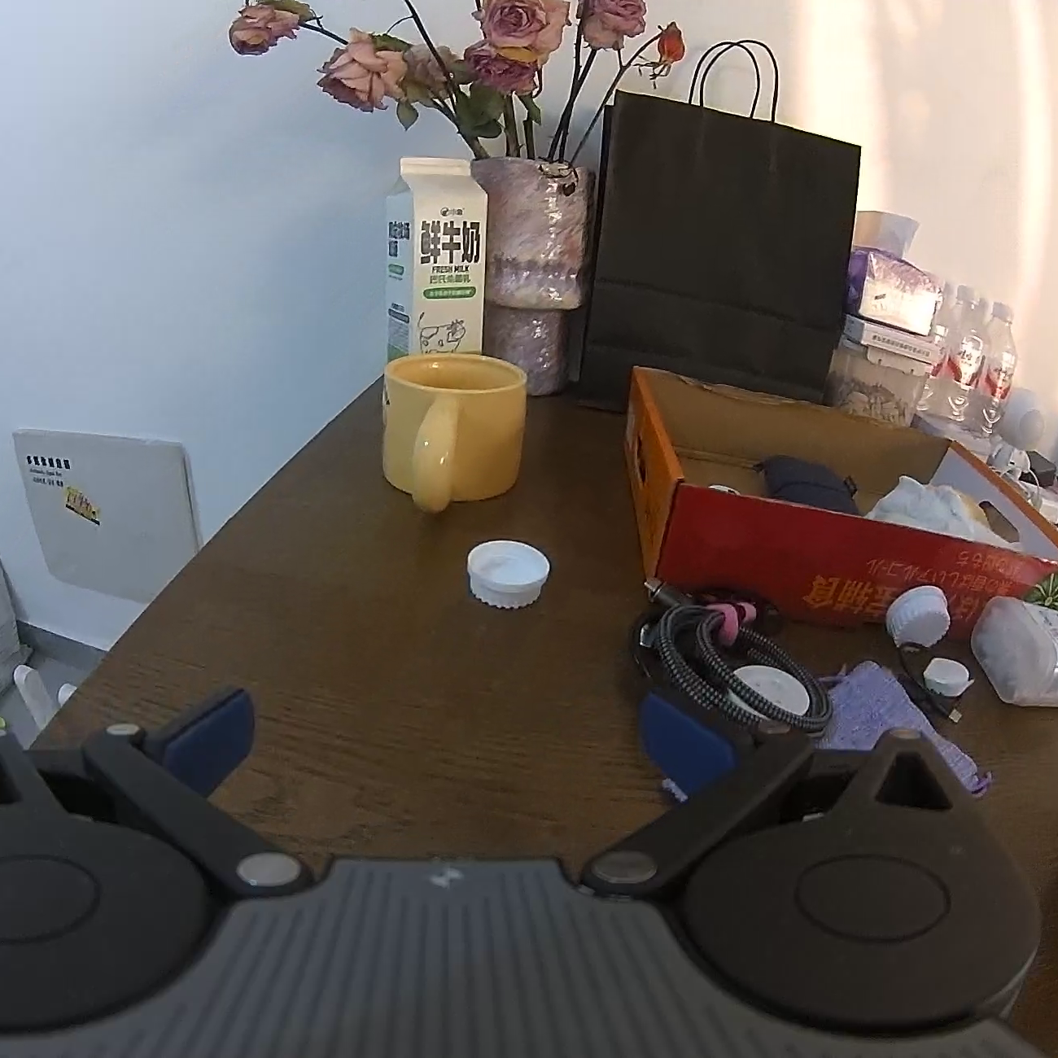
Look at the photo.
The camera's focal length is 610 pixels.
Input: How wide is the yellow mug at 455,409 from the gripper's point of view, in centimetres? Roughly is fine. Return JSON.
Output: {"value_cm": 9}
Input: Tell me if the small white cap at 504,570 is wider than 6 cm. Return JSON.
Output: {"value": false}
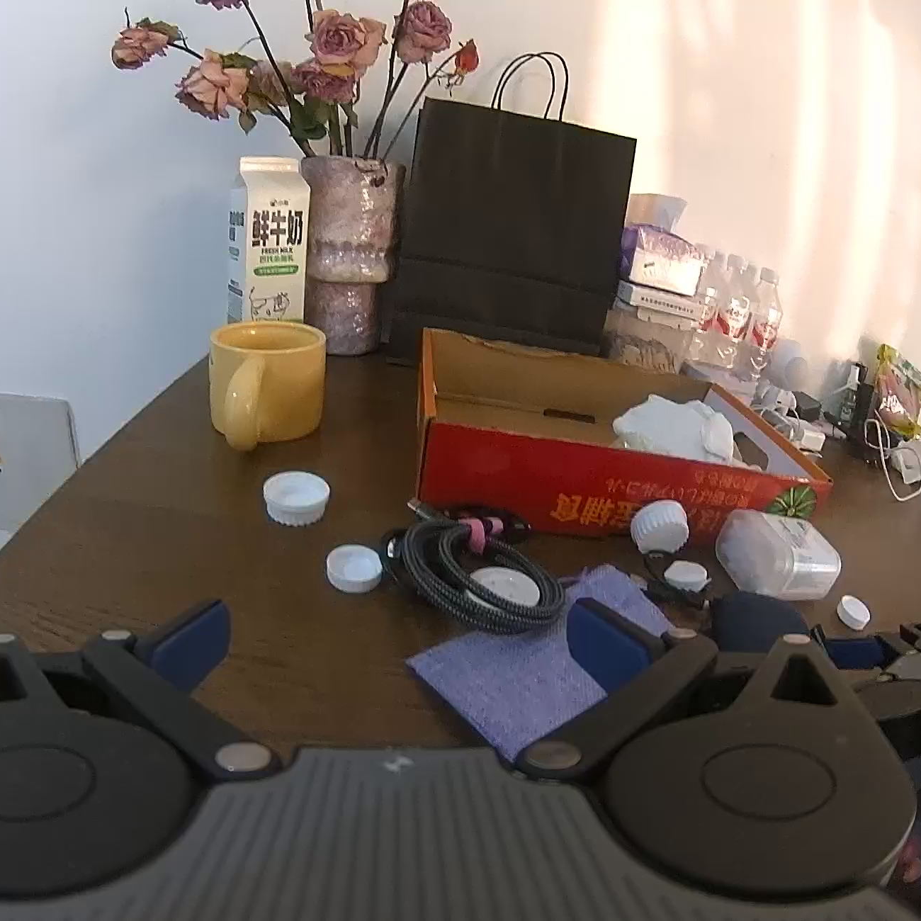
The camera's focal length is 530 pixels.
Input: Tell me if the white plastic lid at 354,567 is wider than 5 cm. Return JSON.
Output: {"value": false}
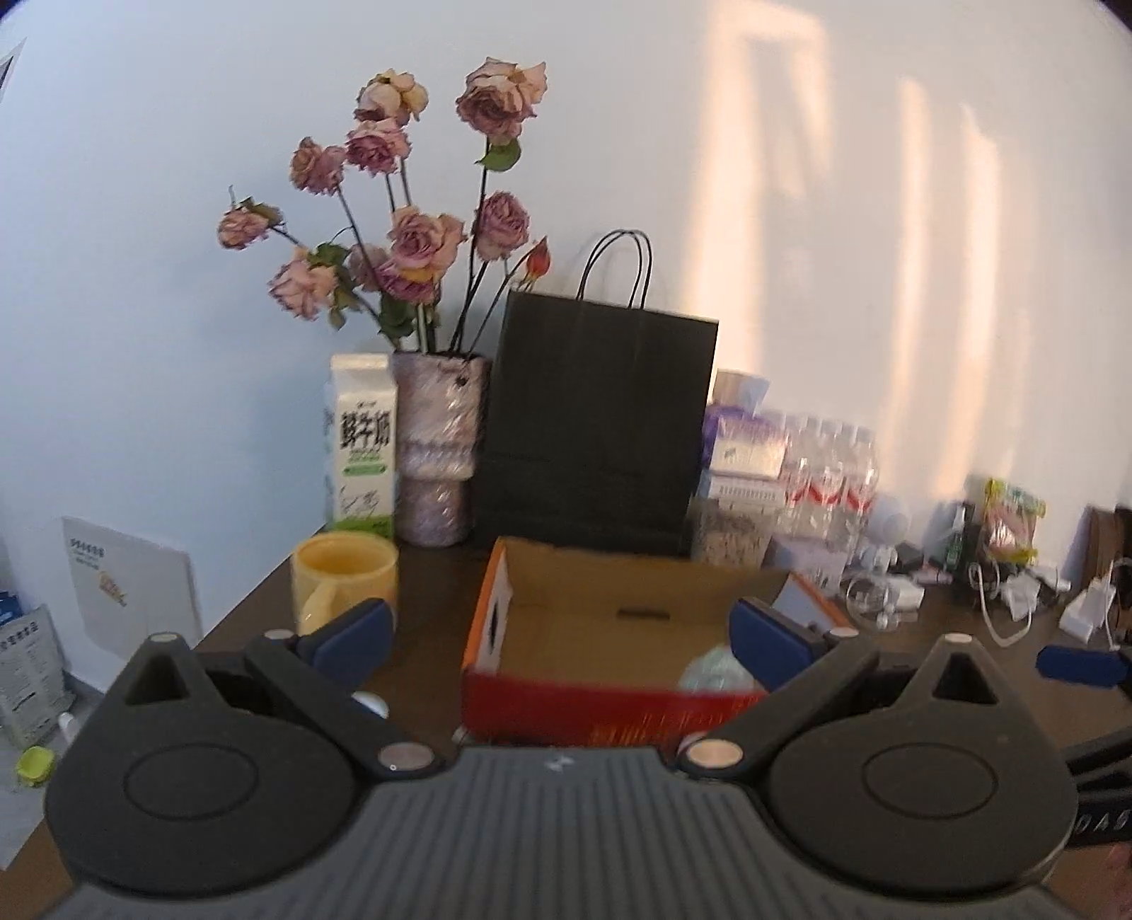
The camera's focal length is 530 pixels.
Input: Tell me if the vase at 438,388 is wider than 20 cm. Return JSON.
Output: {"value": false}
